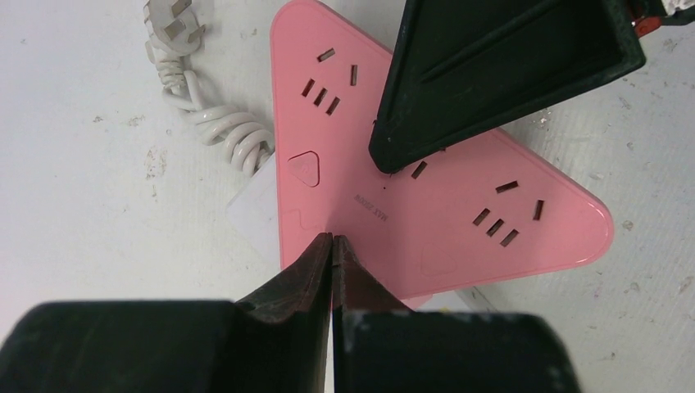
camera to pixel <592, 258> distance pls
Reply in plain English.
The distance between the lens and pixel <592, 258> is 11.7 cm.

Give me the range from the camera to pixel <342, 146>. Reply in plain English.
Pixel <342, 146> appears at a camera distance of 13.7 cm.

what is distance of pixel <306, 222> to the camera
Reply in plain English.
The range from the camera to pixel <306, 222> is 14.7 cm.

I'd like to know which is nearer the camera: pixel <617, 359> or pixel <367, 115>. Reply in plain English.
Looking at pixel <617, 359> and pixel <367, 115>, what sits nearer the lens is pixel <367, 115>.

In three-dimensional space, how far apart are pixel <602, 228> and pixel <306, 222>? Reply in plain English.
distance from pixel <602, 228> to pixel <306, 222> is roughly 10.5 cm

